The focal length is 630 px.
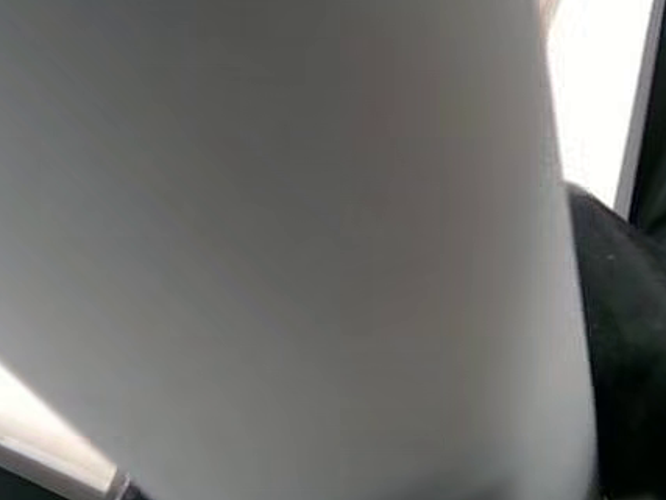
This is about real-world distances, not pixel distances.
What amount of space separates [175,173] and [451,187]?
0.077 ft

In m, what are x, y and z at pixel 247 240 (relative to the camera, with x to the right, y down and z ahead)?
(-0.007, -0.001, 0.052)

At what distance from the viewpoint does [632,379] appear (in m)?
0.062

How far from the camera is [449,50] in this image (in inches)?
1.99

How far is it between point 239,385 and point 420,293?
1.9 cm

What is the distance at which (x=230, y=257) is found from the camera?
53 millimetres

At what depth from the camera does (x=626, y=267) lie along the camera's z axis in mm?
67

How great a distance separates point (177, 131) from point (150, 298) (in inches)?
0.60

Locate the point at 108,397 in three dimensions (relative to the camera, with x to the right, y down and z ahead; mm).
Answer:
(-21, 14, 62)

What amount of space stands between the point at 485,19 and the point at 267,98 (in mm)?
20

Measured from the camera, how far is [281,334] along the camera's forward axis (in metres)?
0.058

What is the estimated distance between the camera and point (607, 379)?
0.064 meters

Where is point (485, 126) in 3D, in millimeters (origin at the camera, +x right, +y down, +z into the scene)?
(13, -11, 55)

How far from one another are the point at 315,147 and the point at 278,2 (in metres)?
0.011

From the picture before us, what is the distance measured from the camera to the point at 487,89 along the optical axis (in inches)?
2.11

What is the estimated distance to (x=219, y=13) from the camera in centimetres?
4.4

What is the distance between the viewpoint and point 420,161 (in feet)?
0.174
